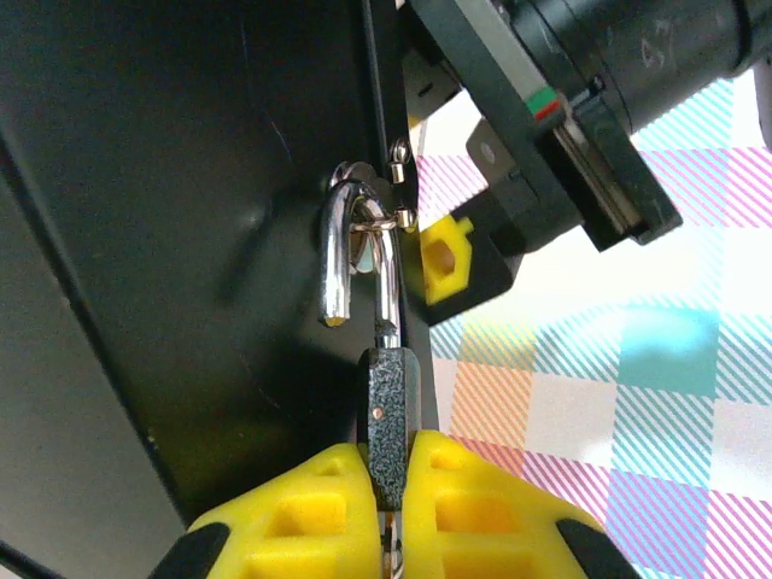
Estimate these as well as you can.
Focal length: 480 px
- TCP centering move for the small grey speckled padlock located at x=389, y=404: Right by 0.000 m / up by 0.013 m
- depth to the small grey speckled padlock located at x=389, y=404: 0.091 m
